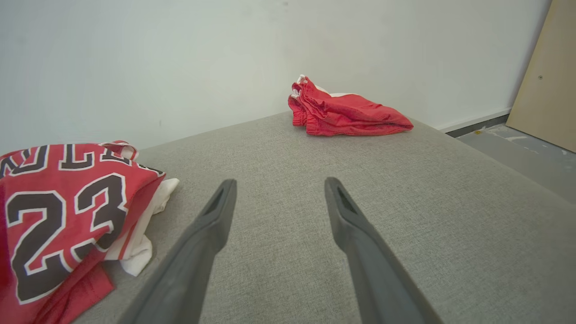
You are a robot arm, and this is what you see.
Let me know the depth of the point at 367,300. Reply in plain English. Estimated at 2.5 inches.
What's the depth of the point at 202,199 in this frame? Reply in plain English. The depth is 9.9 inches.
distance from the point at 116,258 to the point at 367,300? Reply in plain English. About 8.3 inches apart.
